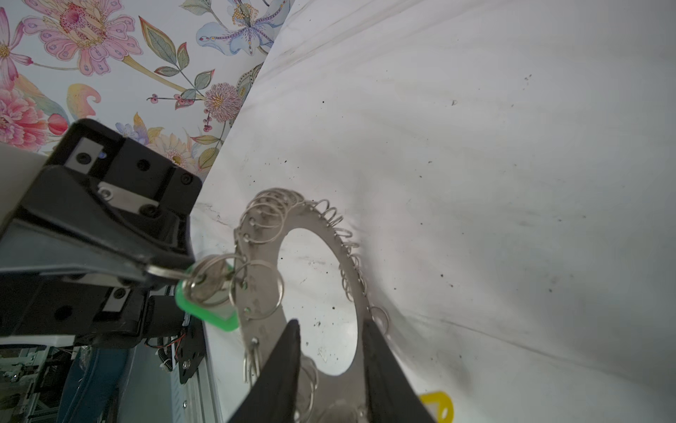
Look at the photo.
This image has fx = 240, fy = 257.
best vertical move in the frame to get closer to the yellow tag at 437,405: down
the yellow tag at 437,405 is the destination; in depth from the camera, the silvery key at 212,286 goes farther
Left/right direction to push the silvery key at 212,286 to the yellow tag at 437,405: right.
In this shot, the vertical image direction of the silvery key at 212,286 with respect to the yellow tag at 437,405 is up.
